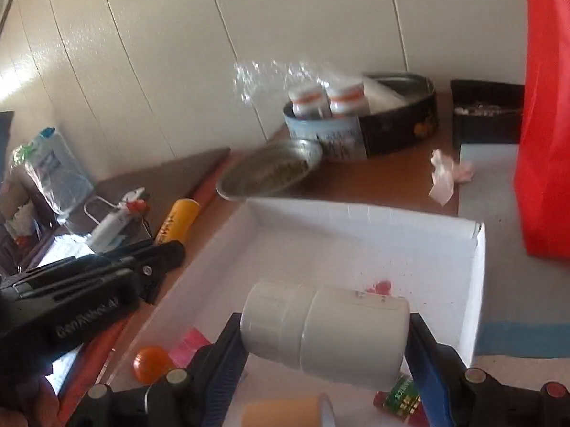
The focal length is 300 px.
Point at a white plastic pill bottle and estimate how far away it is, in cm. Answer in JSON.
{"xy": [327, 333], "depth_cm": 9.4}
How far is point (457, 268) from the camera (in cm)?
23.7
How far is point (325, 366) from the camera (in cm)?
9.3
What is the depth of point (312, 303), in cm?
10.0
